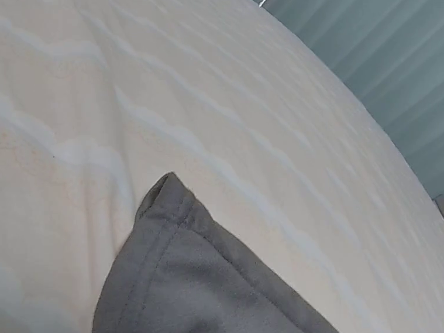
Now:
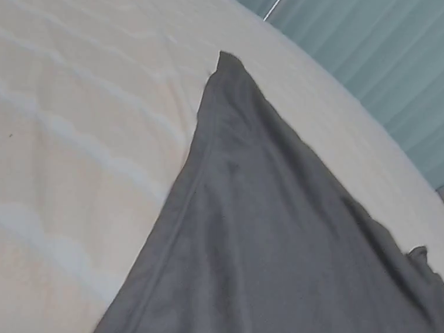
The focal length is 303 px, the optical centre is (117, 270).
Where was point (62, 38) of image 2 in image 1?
out of view
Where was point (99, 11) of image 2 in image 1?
out of view
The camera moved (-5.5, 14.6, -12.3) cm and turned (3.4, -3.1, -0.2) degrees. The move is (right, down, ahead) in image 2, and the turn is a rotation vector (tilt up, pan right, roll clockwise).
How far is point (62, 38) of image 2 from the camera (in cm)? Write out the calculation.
Match in image 1: out of view, so can't triangulate
Depth ≈ 24.2 cm
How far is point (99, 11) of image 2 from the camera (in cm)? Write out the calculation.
Match in image 1: out of view, so can't triangulate
Depth ≈ 30.6 cm
